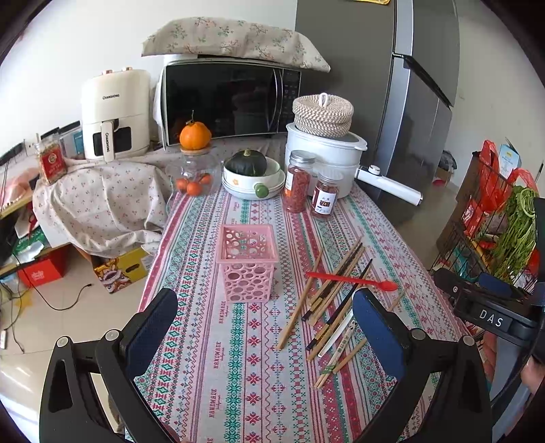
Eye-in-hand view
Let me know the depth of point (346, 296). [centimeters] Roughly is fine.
Maybe 33 cm.
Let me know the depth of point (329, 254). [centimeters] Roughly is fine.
Maybe 42 cm.
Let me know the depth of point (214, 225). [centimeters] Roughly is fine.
Maybe 45 cm.
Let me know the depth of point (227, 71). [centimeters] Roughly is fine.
Maybe 47 cm.
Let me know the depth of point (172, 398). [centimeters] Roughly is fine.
Maybe 18 cm.
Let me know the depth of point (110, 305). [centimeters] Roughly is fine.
Maybe 55 cm.
